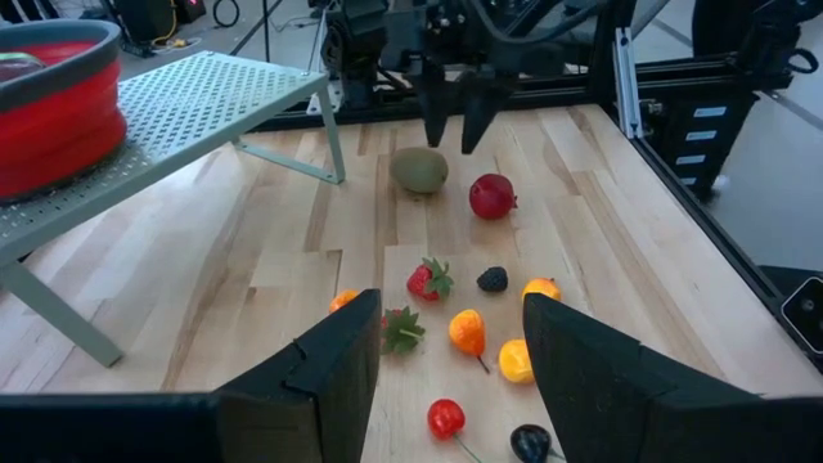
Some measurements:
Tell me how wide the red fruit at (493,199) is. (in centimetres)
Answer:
Roughly 4.3 cm.
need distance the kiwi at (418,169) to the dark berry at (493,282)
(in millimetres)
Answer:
I get 167 mm.
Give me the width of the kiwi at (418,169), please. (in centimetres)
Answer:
I'd say 6.7 cm.
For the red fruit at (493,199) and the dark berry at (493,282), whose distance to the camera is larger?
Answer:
My answer is the red fruit.
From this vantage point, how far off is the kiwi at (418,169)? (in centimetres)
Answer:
Around 46.6 cm.
